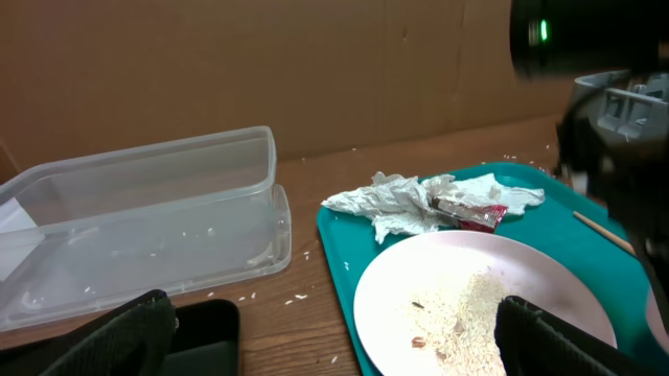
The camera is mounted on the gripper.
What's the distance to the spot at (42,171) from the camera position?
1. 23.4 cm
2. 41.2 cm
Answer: 2.
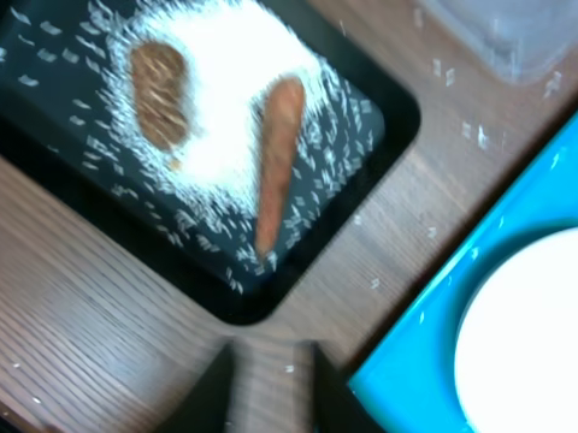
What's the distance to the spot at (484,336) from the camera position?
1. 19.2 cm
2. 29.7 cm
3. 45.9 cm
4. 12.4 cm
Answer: 2.
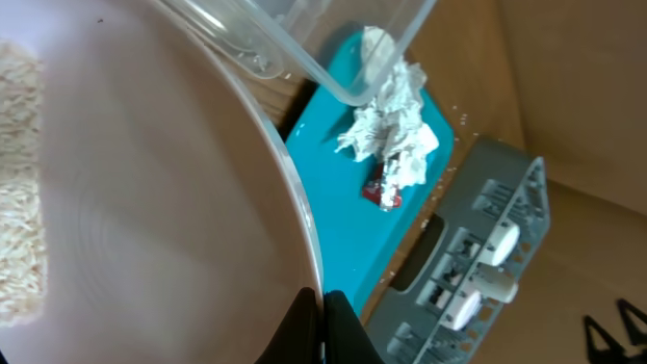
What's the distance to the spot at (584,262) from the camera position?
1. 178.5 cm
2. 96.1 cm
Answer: 2.
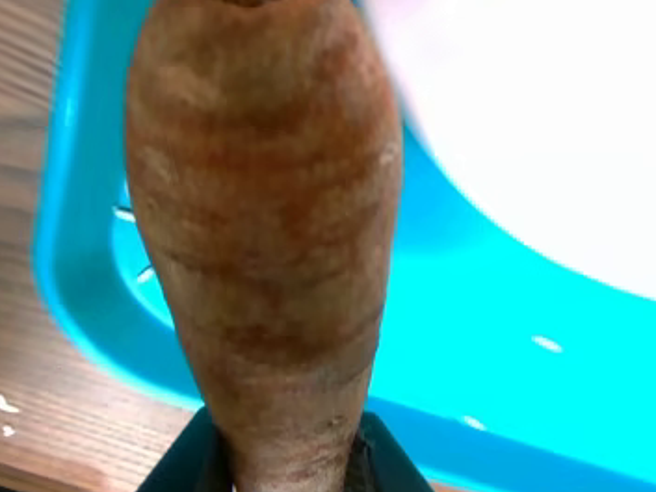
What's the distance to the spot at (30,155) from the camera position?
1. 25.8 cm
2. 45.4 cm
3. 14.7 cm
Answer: 3.
